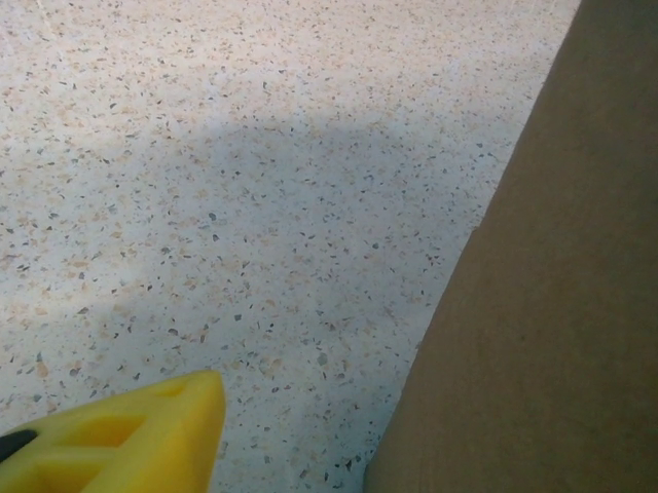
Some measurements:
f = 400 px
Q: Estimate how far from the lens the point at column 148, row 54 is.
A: About 24.1 cm
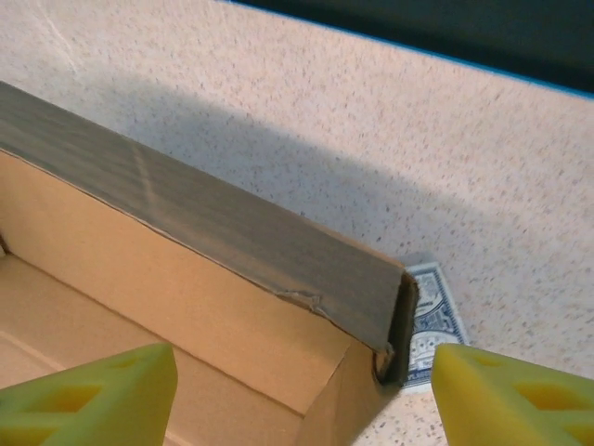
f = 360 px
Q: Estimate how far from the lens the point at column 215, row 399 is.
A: About 24.3 cm
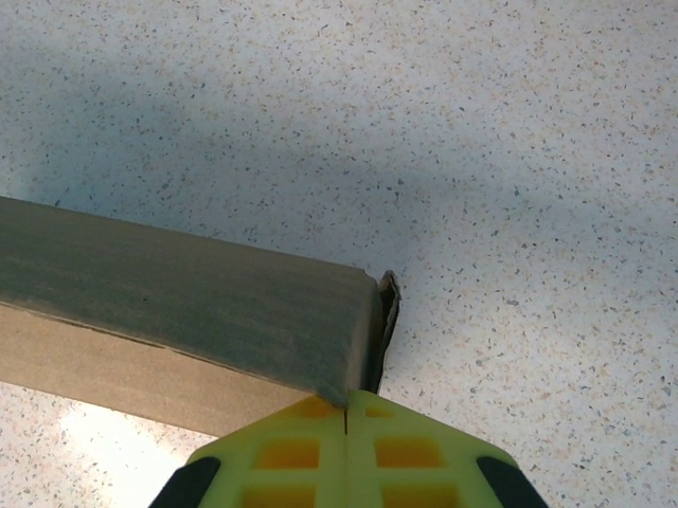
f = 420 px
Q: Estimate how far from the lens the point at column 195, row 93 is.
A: About 31.6 cm
